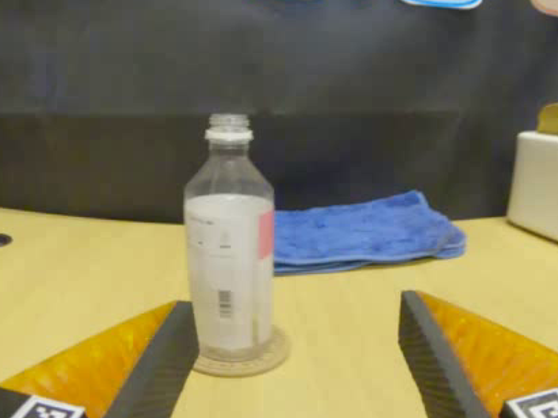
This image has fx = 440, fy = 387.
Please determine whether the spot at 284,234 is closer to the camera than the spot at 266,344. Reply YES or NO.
NO

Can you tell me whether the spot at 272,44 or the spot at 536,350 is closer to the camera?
the spot at 536,350

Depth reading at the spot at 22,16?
52.2 cm

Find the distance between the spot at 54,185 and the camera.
61.9 cm

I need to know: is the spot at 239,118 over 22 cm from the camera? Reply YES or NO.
YES

